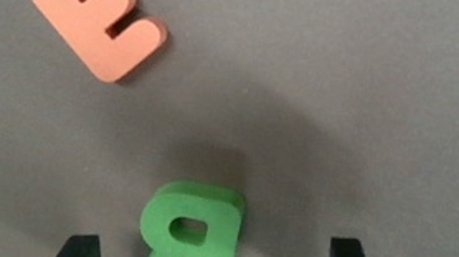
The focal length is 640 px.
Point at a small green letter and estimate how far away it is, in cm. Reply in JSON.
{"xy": [190, 219], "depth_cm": 16.7}
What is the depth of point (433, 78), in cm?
15.7
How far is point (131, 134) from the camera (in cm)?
16.7
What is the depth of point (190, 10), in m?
0.16
